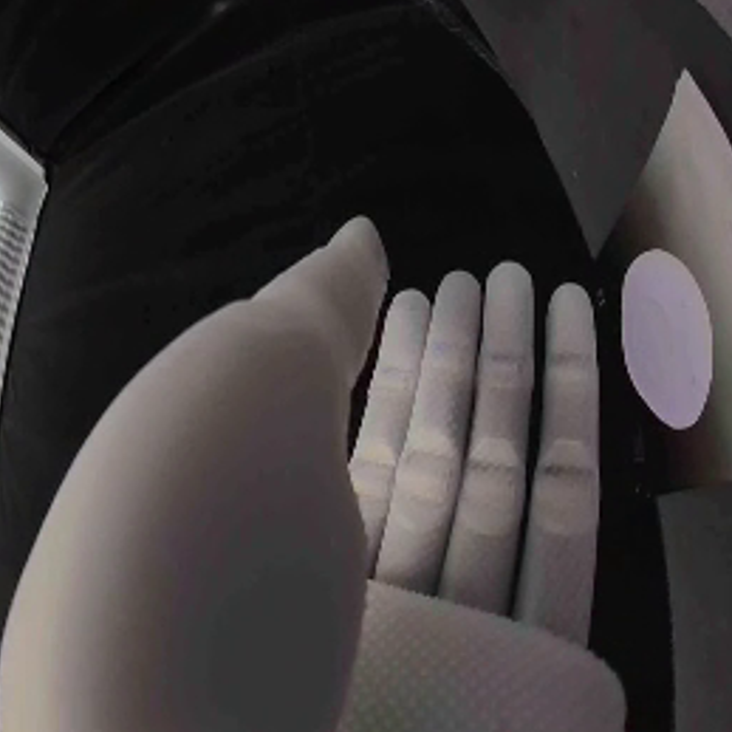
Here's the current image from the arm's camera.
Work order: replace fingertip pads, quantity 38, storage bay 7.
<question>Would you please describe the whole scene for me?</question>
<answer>A pale robotic hand with a thumb and four fingers reaches out over a dark, nearly black surface. To the right of the fingers is a pale lilac oval, with grey and beige surfaces around it. Part of a light object with a ridged area shows at the left edge.</answer>
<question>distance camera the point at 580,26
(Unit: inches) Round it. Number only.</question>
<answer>8</answer>
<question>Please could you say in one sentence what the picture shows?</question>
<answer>The picture shows a pale, open robotic hand above a dark surface, with a light oval shape off to its right.</answer>
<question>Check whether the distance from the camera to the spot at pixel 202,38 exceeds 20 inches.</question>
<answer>Yes.</answer>
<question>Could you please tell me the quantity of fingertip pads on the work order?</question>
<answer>38 fingertip pads</answer>
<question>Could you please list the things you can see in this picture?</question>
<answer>Pale robotic hand, pale oval object, dark surface, grey panels, light ridged object at the left edge</answer>
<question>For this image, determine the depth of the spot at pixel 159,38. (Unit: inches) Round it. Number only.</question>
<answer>40</answer>
